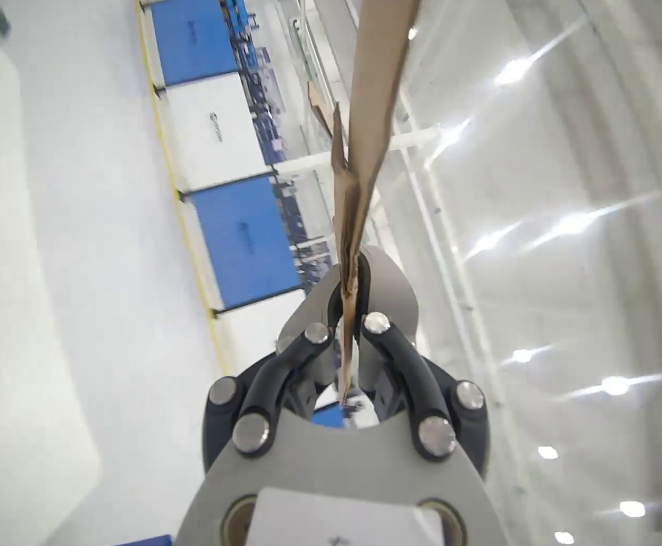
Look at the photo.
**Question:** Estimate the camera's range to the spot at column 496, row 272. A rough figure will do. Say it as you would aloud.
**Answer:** Three hundred eighty-eight centimetres

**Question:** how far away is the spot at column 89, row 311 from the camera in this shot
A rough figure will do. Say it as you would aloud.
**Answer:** One hundred forty-two centimetres

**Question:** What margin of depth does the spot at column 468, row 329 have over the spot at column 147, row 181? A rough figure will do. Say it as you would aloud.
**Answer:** One hundred eighty-six centimetres

